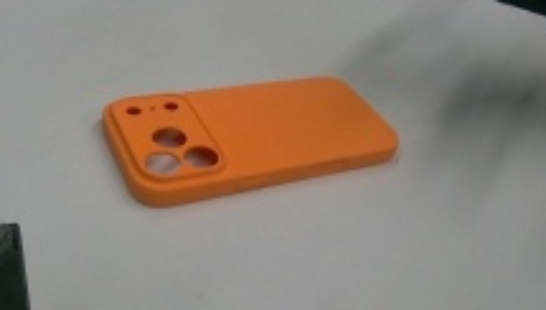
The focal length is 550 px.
(1) Compare the depth of the point at 427,214 and the point at 445,95. Which is farther? Tell me briefly.
Solution: The point at 445,95.
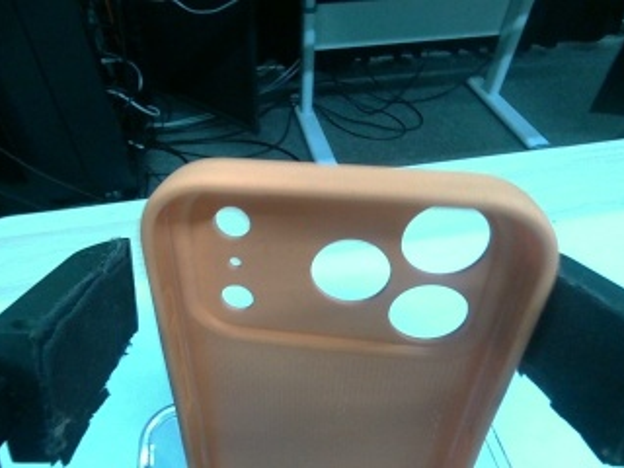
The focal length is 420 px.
(2) Compare the depth of the point at 63,114 and the point at 597,86. Which is farther? Tell me briefly.
Solution: The point at 597,86.
